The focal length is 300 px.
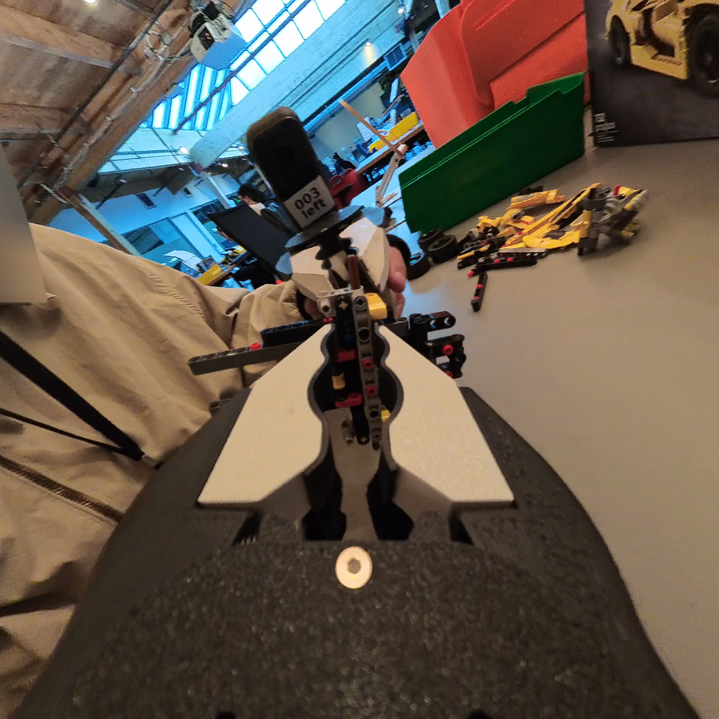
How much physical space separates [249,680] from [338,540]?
187 millimetres

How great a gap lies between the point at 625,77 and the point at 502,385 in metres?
0.45

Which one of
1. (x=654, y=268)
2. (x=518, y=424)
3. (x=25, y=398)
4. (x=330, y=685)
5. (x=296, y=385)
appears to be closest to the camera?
(x=330, y=685)

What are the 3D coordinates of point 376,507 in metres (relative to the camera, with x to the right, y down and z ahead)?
(0.012, 0.104, 0.211)

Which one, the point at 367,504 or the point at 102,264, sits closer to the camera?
the point at 367,504

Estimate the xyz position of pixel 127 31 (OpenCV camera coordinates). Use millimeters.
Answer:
(-2719, -3848, 3541)

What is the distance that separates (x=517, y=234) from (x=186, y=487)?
45.6 centimetres

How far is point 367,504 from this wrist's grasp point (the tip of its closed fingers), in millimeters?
136

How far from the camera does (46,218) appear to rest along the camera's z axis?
4.80 metres

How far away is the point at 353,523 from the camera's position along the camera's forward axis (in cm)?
21.2

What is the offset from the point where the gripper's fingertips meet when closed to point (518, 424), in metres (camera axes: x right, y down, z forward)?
(0.107, 0.058, 0.048)

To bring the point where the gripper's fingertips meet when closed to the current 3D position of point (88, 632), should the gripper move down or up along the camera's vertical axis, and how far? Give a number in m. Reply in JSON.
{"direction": "down", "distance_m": 0.057}

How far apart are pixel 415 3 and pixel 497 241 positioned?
719.3 cm

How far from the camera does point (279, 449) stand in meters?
0.07

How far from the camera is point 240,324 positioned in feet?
1.40

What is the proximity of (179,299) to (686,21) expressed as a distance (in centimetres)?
60.9

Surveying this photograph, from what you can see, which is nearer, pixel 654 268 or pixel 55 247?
pixel 654 268

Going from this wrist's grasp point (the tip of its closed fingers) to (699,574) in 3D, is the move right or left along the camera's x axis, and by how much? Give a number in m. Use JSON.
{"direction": "right", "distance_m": 0.132}

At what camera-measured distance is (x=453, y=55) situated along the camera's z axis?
1.894 feet

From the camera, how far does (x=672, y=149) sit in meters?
0.35

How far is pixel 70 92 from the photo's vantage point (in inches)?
146.53

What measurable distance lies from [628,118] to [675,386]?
42.6cm

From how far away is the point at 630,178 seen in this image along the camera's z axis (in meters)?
0.35

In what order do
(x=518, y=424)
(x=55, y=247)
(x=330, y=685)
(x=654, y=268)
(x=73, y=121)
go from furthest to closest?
1. (x=73, y=121)
2. (x=55, y=247)
3. (x=654, y=268)
4. (x=518, y=424)
5. (x=330, y=685)

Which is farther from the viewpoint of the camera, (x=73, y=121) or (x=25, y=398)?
(x=73, y=121)

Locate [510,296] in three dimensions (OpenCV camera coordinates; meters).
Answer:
(0.155, -0.064, 0.308)

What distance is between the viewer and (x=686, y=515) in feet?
0.42
